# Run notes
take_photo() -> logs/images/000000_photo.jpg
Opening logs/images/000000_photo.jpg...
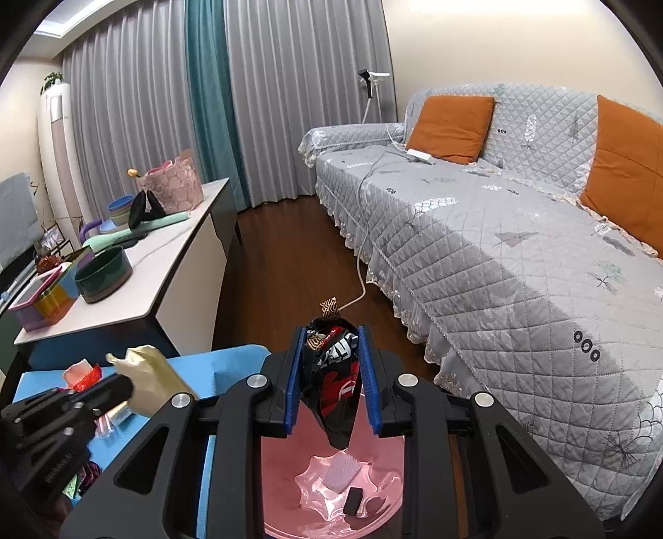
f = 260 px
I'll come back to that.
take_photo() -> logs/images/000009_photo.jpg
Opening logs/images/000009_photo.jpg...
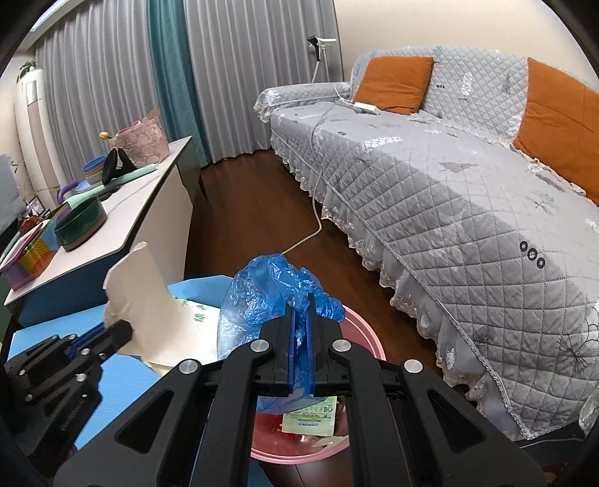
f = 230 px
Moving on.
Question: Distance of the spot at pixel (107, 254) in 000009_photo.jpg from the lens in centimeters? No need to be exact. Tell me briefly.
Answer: Roughly 28 cm.

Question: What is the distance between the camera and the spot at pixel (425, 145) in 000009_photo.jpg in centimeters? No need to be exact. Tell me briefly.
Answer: 46 cm from the camera.

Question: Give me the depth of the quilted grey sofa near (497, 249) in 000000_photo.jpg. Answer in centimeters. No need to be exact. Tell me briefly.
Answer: 34 cm from the camera.

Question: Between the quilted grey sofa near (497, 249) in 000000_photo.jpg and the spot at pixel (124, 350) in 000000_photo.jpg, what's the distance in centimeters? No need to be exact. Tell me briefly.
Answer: Best guess: 65 cm.

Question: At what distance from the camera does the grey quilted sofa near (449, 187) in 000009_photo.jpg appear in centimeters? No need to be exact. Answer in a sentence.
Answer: Its depth is about 31 cm.

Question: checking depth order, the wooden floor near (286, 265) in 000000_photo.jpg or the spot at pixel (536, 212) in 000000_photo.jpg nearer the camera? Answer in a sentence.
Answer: That's the spot at pixel (536, 212) in 000000_photo.jpg.

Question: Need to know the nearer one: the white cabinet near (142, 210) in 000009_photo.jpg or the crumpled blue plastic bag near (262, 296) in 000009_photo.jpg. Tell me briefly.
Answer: The crumpled blue plastic bag, I think.

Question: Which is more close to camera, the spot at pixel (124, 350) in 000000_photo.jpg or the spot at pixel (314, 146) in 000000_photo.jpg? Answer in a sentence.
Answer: The spot at pixel (124, 350) in 000000_photo.jpg is closer.

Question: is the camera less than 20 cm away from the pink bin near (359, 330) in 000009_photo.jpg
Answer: Nope

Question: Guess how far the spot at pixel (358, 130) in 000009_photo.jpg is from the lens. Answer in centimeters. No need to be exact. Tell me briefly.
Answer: Somewhere near 62 cm.

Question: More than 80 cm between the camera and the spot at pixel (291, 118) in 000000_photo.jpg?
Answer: Yep

